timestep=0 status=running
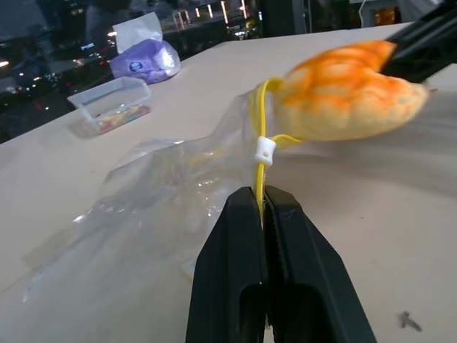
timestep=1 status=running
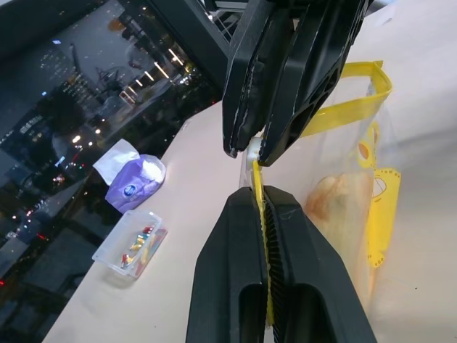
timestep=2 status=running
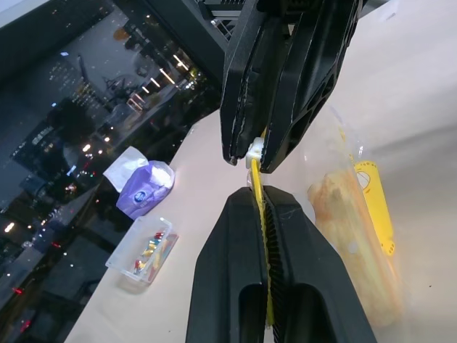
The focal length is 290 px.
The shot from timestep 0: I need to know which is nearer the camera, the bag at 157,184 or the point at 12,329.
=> The point at 12,329
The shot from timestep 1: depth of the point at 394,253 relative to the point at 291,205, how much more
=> About 5.0 inches
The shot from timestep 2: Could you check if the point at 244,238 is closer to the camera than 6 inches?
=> Yes
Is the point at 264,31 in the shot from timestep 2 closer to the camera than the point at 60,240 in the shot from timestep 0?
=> Yes
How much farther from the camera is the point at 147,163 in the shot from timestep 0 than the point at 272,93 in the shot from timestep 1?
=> 6.5 inches
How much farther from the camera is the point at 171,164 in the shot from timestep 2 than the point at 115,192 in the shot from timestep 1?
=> 5.0 inches
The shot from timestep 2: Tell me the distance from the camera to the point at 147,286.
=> About 16.4 inches
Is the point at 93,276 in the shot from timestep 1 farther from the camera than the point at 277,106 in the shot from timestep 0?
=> Yes
